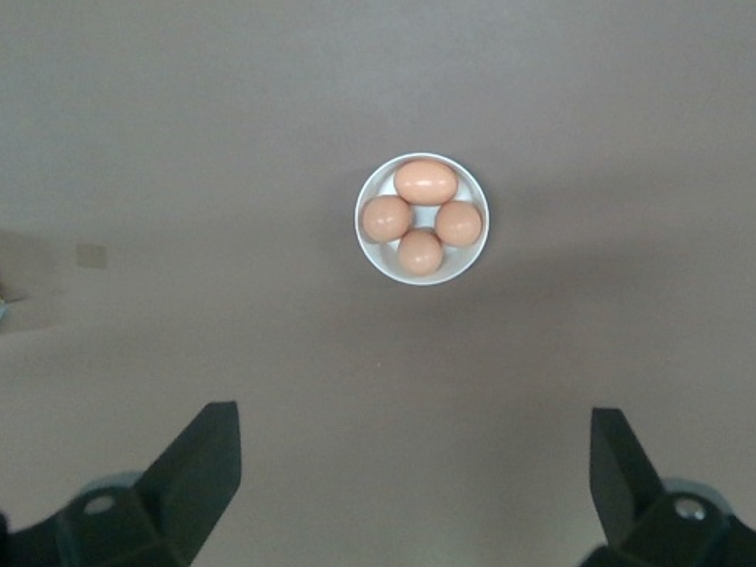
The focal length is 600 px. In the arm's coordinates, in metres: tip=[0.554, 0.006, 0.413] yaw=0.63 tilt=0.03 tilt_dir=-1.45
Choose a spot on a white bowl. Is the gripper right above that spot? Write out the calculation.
White bowl: at (420, 217)
Spot straight below the gripper: (449, 214)
Error right in the picture ≈ -0.026 m
Error up in the picture ≈ -0.006 m
Picture right, in the arm's axes = (cos(yaw), sin(yaw)) = (cos(0.63), sin(0.63)) = (0.808, 0.589)
Picture up, in the arm's axes = (-sin(yaw), cos(yaw)) = (-0.589, 0.808)
Move = error right × picture right + error up × picture up = -0.026 × (0.808, 0.589) + (-0.006) × (-0.589, 0.808) = (-0.017, -0.020) m
Goal = tip + move = (0.554, 0.006) + (-0.017, -0.020) = (0.537, -0.014) m
Length of the move = √((-0.017)² + (-0.020)²) = 0.026 m
Lined up (within 0.02 m)? 0.026 ≥ 0.02, so no
